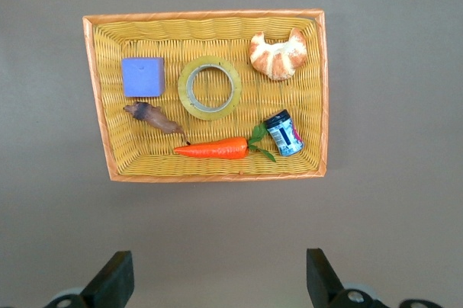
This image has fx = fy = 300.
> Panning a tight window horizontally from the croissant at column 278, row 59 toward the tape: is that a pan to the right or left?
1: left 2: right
1
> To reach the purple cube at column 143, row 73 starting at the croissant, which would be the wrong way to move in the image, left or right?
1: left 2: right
2
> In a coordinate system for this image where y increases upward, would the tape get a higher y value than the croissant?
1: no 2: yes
1
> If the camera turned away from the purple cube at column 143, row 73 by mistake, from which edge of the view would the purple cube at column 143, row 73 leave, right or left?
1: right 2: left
2
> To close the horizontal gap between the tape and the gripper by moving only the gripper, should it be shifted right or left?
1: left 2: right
1
